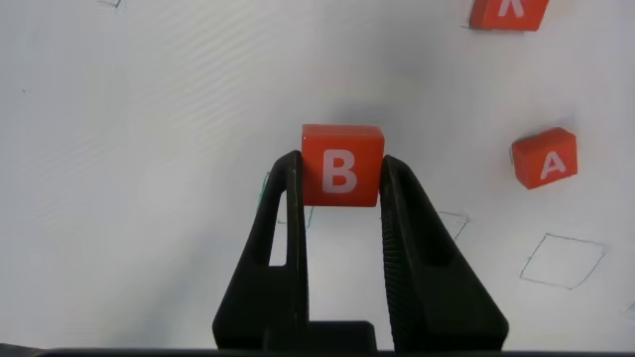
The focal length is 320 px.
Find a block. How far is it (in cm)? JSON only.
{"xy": [546, 153], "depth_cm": 19.3}
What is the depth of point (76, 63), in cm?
18.1
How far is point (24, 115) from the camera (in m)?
0.195
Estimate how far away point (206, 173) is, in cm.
21.5
